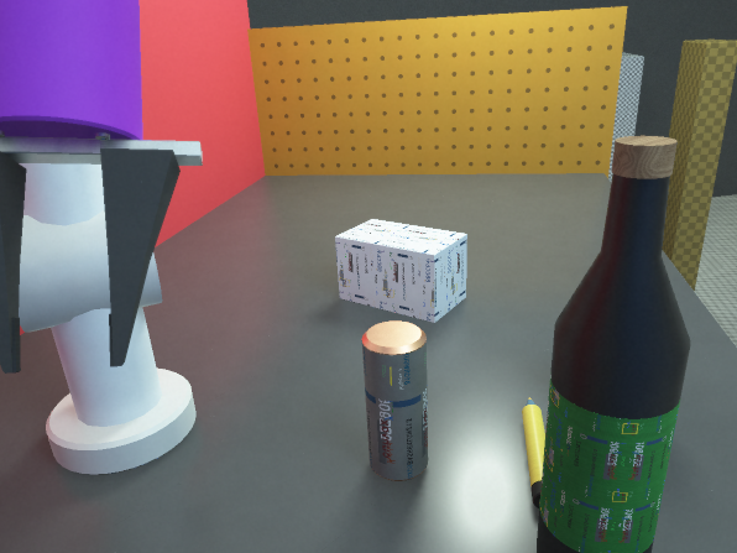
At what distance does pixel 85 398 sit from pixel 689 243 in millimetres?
1669

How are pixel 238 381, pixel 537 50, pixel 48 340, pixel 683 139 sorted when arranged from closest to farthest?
1. pixel 238 381
2. pixel 48 340
3. pixel 537 50
4. pixel 683 139

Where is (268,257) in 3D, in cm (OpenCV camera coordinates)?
(-17.9, -3.3, 104.0)

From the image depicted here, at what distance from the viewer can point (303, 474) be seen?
1.702 ft

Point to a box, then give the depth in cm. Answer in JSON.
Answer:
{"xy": [402, 269], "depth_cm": 77.4}

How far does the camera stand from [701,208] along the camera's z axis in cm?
163.8

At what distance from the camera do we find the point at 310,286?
2.990ft

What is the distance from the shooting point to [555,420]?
14.44 inches

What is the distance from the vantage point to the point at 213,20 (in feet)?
4.391

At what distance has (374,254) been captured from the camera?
794mm

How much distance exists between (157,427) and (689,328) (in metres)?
0.633

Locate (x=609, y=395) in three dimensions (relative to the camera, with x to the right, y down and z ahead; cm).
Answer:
(13.7, 6.8, 32.9)

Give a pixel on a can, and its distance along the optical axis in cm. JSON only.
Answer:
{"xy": [396, 398], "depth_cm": 46.7}

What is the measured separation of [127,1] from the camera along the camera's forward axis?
8.47 inches

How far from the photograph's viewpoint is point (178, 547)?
1.478 ft

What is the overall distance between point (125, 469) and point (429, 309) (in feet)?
1.347

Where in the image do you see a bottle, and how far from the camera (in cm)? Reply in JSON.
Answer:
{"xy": [615, 384], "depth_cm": 32.5}

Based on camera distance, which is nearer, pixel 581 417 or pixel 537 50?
pixel 581 417

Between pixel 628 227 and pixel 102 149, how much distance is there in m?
0.259

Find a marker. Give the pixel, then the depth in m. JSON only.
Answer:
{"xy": [534, 447], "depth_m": 0.510}

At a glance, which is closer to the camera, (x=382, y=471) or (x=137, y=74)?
(x=137, y=74)
